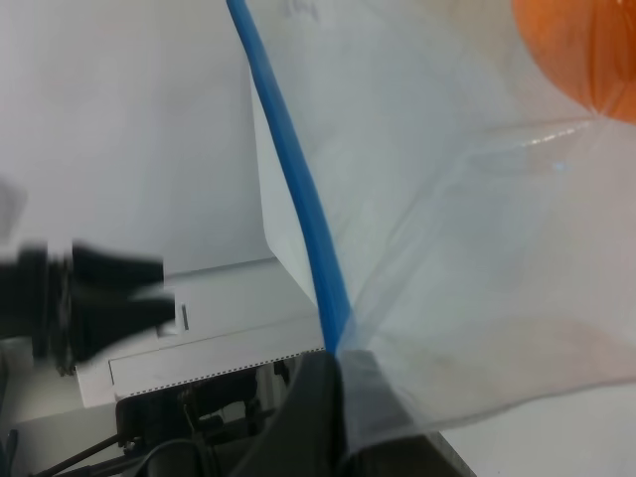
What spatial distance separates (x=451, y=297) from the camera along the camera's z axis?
36.6 cm

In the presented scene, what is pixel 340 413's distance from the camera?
0.319 feet

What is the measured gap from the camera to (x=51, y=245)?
2.448ft

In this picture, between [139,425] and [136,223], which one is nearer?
[136,223]

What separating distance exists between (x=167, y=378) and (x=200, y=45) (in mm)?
666

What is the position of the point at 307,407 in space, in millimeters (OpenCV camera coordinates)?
(-2, 26, 93)

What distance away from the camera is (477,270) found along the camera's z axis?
34.9 cm

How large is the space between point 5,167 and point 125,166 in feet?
0.421

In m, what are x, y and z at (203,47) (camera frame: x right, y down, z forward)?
(-0.137, -0.225, 0.713)

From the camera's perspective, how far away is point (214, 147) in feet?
2.524

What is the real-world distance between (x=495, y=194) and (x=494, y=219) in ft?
0.045

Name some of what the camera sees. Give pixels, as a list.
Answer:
- orange (581, 51)
- blue strip (293, 179)

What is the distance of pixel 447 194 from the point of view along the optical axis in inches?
14.57

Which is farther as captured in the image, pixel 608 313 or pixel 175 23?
pixel 175 23

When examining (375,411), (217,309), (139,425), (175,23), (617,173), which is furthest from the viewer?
(139,425)

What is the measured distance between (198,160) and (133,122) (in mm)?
91

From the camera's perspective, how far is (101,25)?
0.661 meters

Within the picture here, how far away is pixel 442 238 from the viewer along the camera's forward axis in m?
0.373
